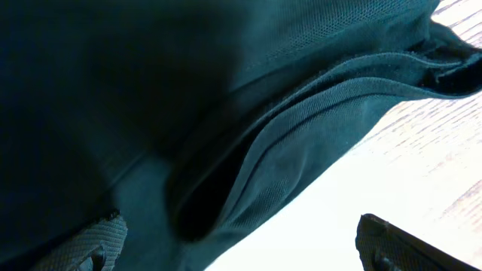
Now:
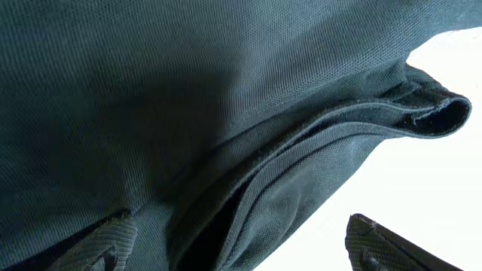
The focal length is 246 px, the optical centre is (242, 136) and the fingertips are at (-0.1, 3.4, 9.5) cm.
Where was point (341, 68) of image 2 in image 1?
[366, 10]
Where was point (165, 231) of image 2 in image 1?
[163, 187]
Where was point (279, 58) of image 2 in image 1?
[295, 0]
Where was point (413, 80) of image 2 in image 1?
[438, 37]
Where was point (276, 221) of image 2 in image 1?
[281, 180]
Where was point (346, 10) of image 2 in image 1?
out of view
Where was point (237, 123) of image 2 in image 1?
[246, 70]
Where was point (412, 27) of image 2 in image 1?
out of view
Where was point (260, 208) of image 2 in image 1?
[266, 164]
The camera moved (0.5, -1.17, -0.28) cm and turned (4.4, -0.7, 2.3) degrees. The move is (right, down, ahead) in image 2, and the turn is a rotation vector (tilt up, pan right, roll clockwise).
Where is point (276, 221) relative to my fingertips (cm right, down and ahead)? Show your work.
In image 1: (281, 180)
Lens distortion: small
Without the rotation = (281, 180) rotated by (-4.4, 0.7, -2.3) degrees = (287, 198)
Disparity in y = 198 - 221 = -23 px
Pixels from centre = 198 - 136 = 62 px
Depth = (focal length * move down - pixels from centre * move ahead) / disparity = (246 * (-1.17) - 62 * (-0.28)) / (-23) = (-287.82 - (-17.36)) / (-23) = -270.46 / (-23) = 11.8 cm
Right of the camera = (x - centre x) * depth / focal length = (276 - 242) * 11.8 / 246 = 1.6 cm
Down from the camera = (y - centre y) * depth / focal length = (221 - 136) * 11.8 / 246 = 4.1 cm
From the fingertips = (right, down, depth) - fingertips = (1.6, 4.1, 11.8) - (-0.1, 3.4, 9.5) = (1.7, 0.7, 2.3) cm
Between the fingers? no
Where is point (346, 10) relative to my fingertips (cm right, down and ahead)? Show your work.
In image 1: out of view, so can't triangulate
Depth by eye: about 10.1 cm
Right of the camera = (x - centre x) * depth / focal length = (346 - 242) * 10.1 / 246 = 4.3 cm
Down from the camera = (y - centre y) * depth / focal length = (10 - 136) * 10.1 / 246 = -5.2 cm
From the fingertips = (right, down, depth) - fingertips = (4.3, -5.2, 10.1) - (-0.1, 3.4, 9.5) = (4.4, -8.6, 0.6) cm
Between the fingers? no
